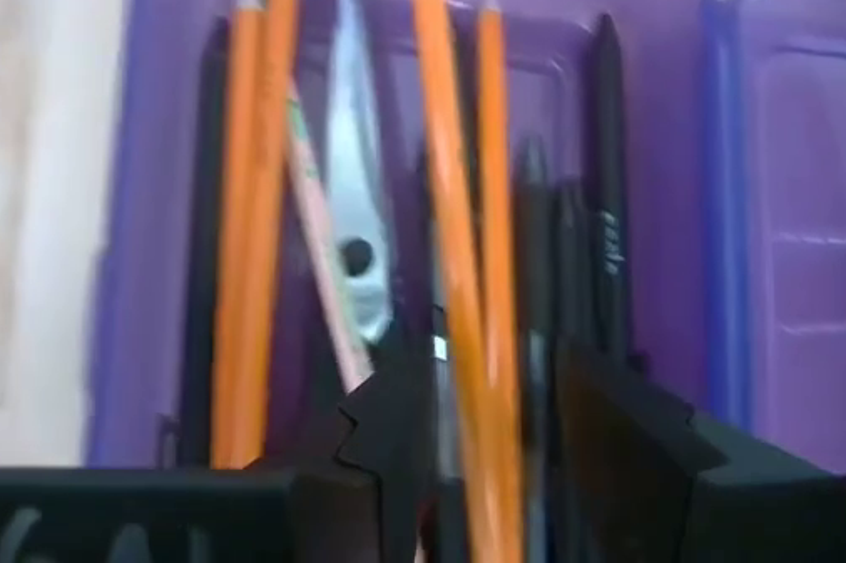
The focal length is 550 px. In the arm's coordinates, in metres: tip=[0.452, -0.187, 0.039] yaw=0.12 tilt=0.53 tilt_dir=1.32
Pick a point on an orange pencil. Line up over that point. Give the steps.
Orange pencil: pixel (452, 296)
Where the gripper would land: (476, 354)
Offset right in the picture ≈ -0.007 m
Offset up in the picture ≈ 0.013 m
Picture right, in the arm's axes = (cos(yaw), sin(yaw)) = (cos(0.12), sin(0.12)) = (0.993, 0.120)
Picture up, in the arm's axes = (-sin(yaw), cos(yaw)) = (-0.120, 0.993)
Move = offset right × picture right + offset up × picture up = -0.007 × (0.993, 0.120) + 0.013 × (-0.120, 0.993) = (-0.009, 0.012) m
New position = tip + move = (0.452, -0.187) + (-0.009, 0.012) = (0.443, -0.175) m
Distance to move = √((-0.009)² + 0.012²) = 0.015 m
Lined up before the move (within 0.02 m)? 0.015 < 0.02, so yes
